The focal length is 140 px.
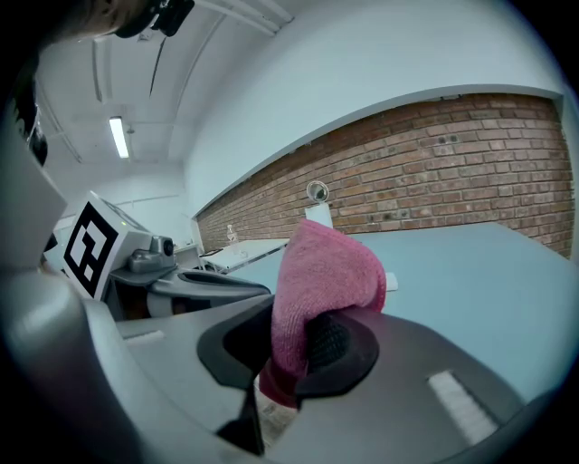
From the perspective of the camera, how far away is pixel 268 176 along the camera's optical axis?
1183mm

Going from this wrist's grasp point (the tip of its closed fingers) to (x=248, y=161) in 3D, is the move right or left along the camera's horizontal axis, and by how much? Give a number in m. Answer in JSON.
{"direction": "left", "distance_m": 0.376}

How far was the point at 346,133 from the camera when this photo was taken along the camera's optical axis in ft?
2.28

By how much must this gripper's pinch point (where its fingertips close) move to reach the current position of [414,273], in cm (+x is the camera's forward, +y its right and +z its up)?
(16.0, 31.6, -5.9)

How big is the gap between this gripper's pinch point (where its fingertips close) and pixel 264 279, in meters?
0.38

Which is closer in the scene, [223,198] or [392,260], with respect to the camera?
[392,260]

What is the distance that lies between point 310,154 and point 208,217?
2369 millimetres

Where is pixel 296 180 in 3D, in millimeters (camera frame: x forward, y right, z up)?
(1004, 37, 361)

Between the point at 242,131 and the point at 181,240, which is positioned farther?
the point at 181,240

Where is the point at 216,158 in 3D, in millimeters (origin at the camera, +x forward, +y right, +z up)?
(1510, -952, 897)

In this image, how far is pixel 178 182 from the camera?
2.73 m

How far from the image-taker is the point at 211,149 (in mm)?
1587

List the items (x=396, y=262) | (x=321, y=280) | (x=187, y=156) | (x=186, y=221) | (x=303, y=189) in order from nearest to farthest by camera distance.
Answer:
1. (x=321, y=280)
2. (x=396, y=262)
3. (x=303, y=189)
4. (x=187, y=156)
5. (x=186, y=221)

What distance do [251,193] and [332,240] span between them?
1420 millimetres

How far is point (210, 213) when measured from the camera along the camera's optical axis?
2.34 meters

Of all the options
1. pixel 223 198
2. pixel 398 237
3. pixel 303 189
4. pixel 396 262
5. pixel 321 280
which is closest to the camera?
pixel 321 280

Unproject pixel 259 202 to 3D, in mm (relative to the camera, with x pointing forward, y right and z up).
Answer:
(1335, -322, 260)

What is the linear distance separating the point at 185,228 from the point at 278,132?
3267 mm

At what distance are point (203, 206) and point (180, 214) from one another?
4.306 ft

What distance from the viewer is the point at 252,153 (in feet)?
3.48

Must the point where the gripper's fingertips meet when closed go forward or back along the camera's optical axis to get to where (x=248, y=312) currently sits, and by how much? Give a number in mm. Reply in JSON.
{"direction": "back", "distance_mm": 37}

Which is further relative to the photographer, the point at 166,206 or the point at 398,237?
the point at 166,206

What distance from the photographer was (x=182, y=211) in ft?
9.24

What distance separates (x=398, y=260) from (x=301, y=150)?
0.91 meters

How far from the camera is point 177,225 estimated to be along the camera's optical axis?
2.73 m

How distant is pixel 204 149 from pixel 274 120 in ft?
5.11

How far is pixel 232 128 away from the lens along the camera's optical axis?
118.7cm
